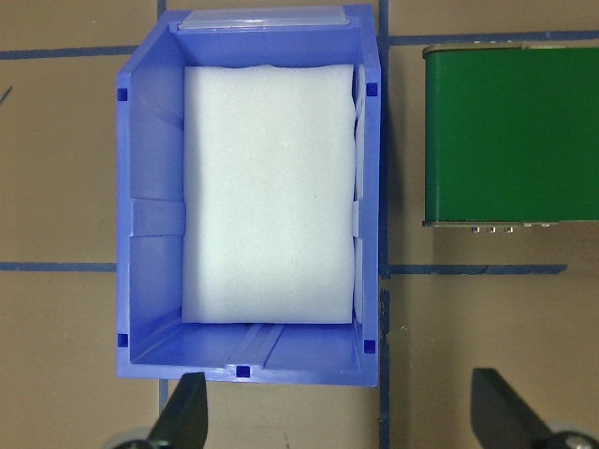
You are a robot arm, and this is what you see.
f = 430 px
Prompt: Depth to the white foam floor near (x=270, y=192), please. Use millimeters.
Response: 427 millimeters.

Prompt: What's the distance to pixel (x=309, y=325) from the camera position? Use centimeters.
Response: 43.0 centimeters.

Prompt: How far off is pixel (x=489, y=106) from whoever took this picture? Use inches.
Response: 14.6 inches.

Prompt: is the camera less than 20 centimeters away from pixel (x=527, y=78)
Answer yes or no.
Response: No.

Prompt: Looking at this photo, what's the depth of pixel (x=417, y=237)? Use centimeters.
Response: 44.7 centimeters.

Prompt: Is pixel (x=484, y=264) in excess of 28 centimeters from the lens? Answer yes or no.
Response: Yes.

